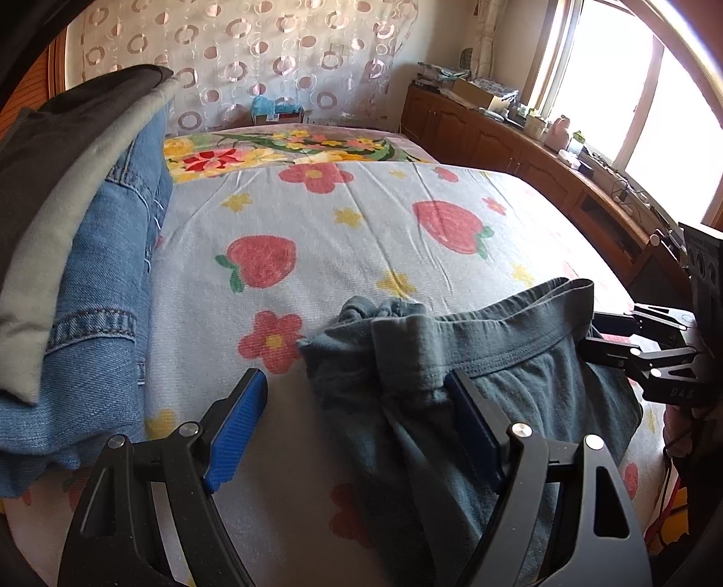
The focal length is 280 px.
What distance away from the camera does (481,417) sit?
79 mm

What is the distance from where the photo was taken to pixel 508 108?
1.284 meters

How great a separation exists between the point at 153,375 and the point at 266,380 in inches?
2.40

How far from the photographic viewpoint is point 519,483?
4.9 centimetres

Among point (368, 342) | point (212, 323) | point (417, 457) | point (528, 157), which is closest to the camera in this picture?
point (417, 457)

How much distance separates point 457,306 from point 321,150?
0.993 m

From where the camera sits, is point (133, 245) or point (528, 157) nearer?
point (133, 245)

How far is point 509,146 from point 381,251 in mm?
1513

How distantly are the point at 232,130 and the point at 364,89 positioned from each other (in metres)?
1.116

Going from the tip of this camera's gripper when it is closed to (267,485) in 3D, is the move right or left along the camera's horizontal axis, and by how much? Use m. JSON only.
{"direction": "left", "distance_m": 0.036}

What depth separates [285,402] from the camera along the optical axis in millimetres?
119

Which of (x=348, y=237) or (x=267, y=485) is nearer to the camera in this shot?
(x=267, y=485)

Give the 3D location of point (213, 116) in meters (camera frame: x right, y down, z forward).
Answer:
(-0.914, -1.222, 1.343)

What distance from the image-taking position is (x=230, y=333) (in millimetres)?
135

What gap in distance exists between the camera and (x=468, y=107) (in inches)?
51.23

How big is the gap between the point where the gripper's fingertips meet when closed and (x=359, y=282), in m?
0.064

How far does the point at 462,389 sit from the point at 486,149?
5.552 ft

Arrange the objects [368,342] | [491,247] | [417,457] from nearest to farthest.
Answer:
[417,457]
[368,342]
[491,247]

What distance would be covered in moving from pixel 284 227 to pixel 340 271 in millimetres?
57

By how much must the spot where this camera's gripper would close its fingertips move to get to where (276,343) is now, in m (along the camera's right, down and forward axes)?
(-0.039, -0.016, 0.007)

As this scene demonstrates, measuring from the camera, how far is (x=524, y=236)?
0.257m

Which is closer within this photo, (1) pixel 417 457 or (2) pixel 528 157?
(1) pixel 417 457

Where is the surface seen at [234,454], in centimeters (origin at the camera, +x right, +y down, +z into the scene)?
(-4.0, 5.0, 7.9)

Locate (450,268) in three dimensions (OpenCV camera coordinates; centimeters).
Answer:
(7.0, -2.7, 19.6)

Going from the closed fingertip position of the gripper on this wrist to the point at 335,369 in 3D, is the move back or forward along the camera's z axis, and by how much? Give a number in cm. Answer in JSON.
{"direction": "back", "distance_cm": 2.0}

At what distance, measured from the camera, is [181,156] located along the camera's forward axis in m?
0.786

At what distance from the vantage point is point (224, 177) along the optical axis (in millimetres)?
223
